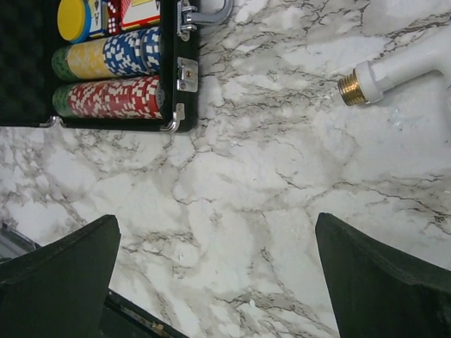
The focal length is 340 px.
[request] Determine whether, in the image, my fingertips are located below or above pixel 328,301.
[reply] Above
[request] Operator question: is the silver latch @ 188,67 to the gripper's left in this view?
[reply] Yep
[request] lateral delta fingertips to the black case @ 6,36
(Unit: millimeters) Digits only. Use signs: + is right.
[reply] -245
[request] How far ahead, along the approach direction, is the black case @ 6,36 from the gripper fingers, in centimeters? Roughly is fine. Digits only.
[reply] 28
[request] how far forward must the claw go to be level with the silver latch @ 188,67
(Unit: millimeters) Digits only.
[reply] 181
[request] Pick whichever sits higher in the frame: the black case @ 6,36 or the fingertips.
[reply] The black case @ 6,36
